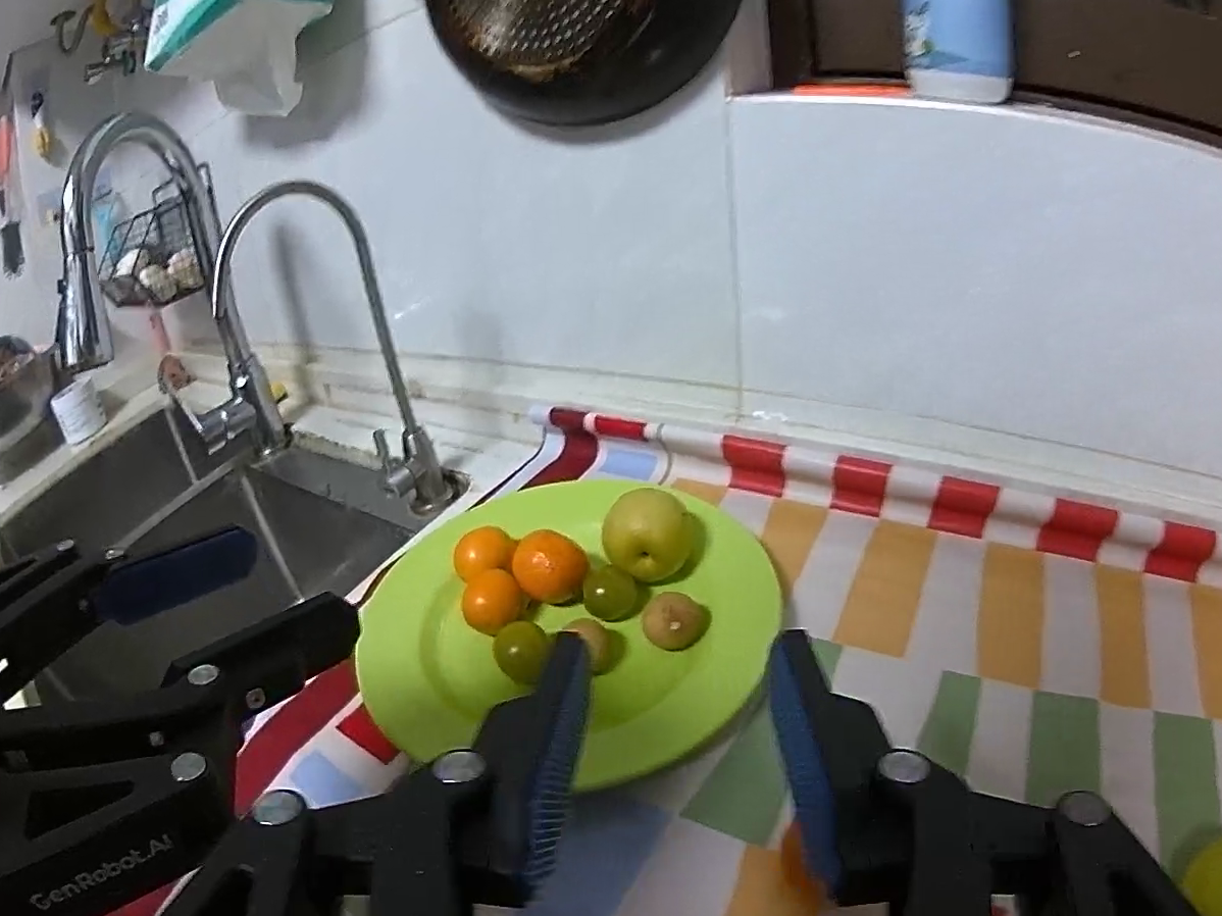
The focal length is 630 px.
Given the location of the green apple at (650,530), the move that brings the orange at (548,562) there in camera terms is 5.1 cm right, 1.6 cm up and 0.8 cm forward.
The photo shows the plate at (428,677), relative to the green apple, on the left.
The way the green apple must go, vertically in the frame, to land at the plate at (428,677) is down.
